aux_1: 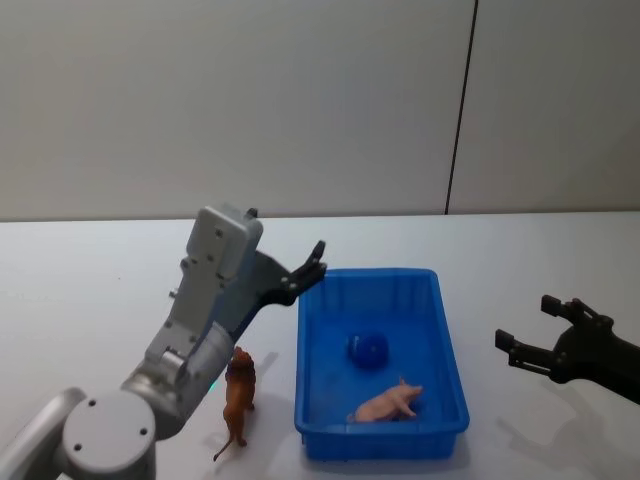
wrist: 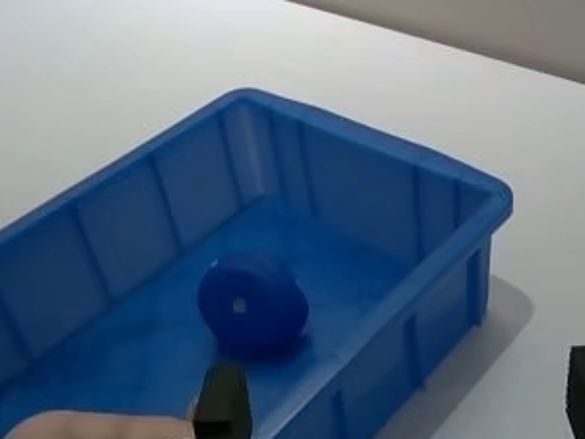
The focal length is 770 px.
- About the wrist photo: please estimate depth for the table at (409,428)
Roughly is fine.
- 330 mm.
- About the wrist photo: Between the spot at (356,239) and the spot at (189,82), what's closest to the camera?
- The spot at (356,239).
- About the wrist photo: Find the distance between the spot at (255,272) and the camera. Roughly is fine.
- 352 mm.
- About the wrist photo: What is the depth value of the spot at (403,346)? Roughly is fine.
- 313 mm.
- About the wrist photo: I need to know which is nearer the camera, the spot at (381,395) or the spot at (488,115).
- The spot at (381,395).
